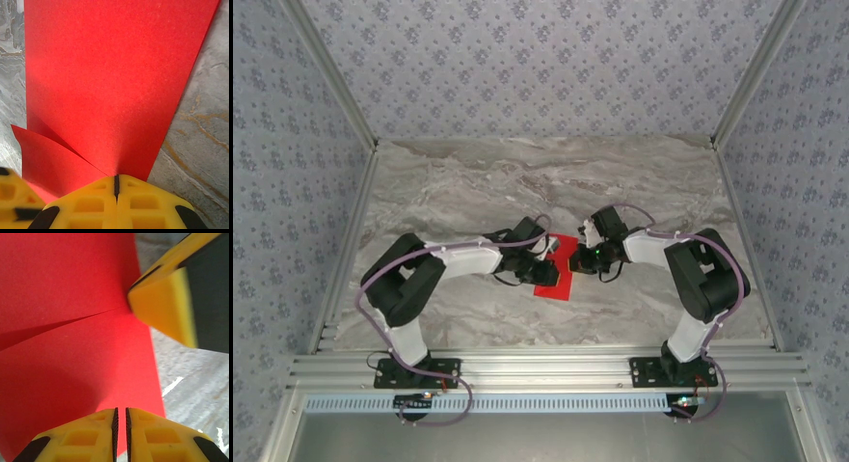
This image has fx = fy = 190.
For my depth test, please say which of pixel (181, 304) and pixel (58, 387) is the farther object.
Pixel (58, 387)

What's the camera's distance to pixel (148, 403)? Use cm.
About 12.6 cm

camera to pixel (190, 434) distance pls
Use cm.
About 6.2 cm

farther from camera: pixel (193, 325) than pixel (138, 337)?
No

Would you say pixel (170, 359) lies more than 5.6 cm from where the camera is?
Yes

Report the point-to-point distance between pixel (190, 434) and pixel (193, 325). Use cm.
About 4.1 cm

